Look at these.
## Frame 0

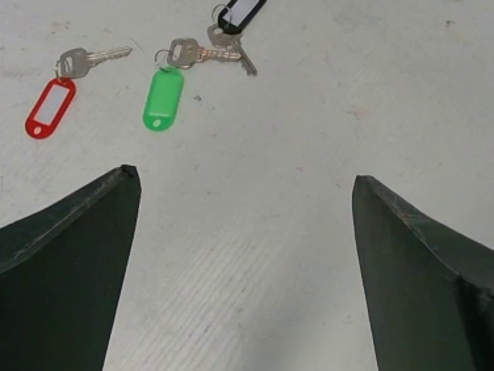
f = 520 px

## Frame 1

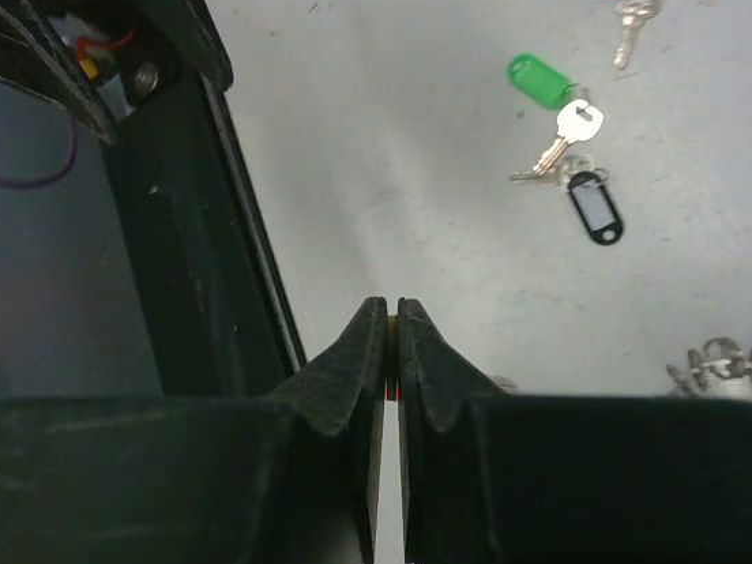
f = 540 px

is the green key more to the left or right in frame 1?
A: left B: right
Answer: B
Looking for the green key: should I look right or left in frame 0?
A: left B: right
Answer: A
